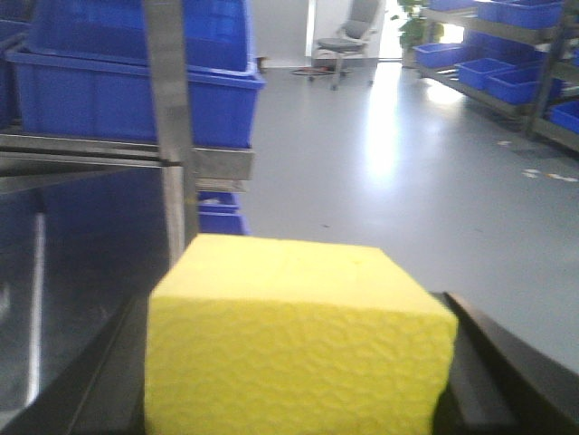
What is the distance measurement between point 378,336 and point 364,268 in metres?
0.021

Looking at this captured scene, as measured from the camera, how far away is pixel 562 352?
1.402 meters

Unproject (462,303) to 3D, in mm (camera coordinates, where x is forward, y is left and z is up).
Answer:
(105, -40, -23)

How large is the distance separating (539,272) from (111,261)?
1.702 metres

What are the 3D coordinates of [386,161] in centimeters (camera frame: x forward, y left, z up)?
(264.1, -56.7, 24.8)

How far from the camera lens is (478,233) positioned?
1.983 meters

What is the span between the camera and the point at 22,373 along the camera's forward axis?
386 millimetres

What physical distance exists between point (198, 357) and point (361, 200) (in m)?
2.173

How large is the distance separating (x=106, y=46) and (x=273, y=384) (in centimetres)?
115.2

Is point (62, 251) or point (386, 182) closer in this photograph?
point (62, 251)

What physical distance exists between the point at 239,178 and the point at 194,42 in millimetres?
404

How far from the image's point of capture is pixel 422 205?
2.188 metres

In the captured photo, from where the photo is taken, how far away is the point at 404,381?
82 mm

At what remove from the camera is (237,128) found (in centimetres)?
91.2

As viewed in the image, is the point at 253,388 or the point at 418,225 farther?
the point at 418,225

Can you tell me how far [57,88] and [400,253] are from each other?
4.619 ft

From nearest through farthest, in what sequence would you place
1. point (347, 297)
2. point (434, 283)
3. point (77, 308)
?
point (347, 297)
point (77, 308)
point (434, 283)

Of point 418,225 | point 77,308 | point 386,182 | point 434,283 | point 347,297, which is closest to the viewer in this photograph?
point 347,297

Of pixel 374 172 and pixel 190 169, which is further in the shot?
pixel 374 172

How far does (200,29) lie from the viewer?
3.598 feet

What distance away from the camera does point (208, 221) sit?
133.4cm

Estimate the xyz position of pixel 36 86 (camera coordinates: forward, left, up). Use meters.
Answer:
(0.804, 0.449, 0.209)

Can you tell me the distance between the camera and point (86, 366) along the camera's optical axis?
3.30 inches
